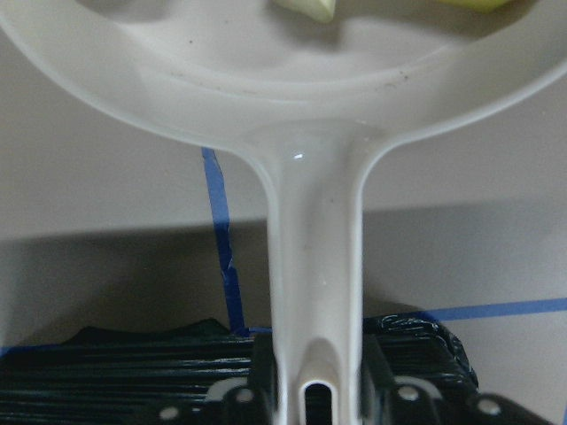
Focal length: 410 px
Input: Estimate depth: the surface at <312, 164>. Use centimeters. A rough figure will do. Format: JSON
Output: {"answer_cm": 13}
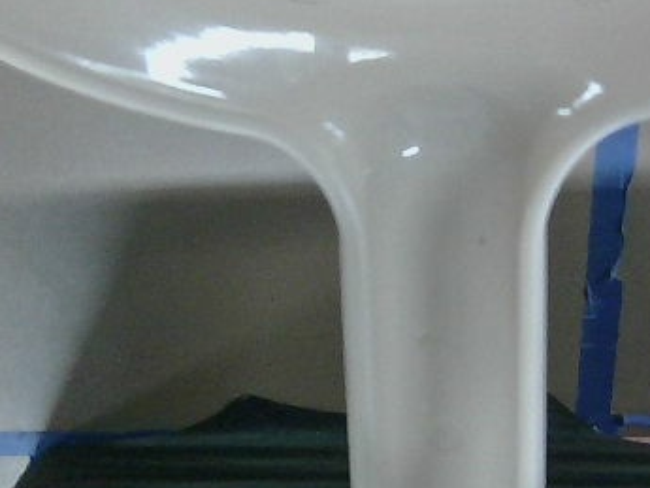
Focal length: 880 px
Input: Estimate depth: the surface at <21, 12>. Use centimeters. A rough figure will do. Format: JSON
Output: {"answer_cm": 15}
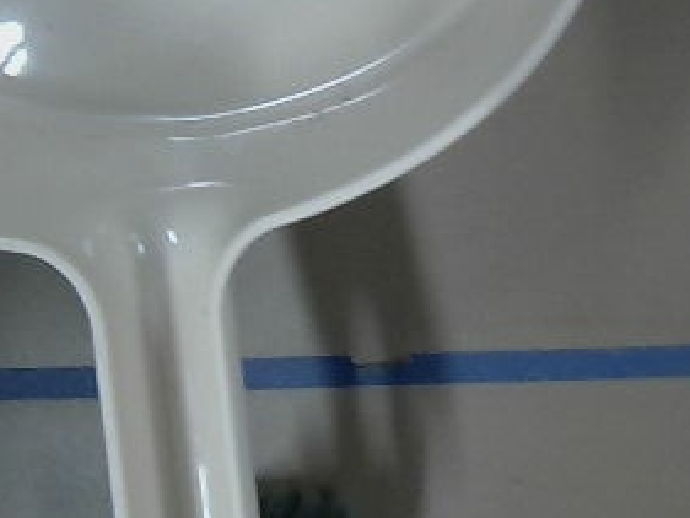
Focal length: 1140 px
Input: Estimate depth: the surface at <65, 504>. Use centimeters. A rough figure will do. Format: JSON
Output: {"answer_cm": 34}
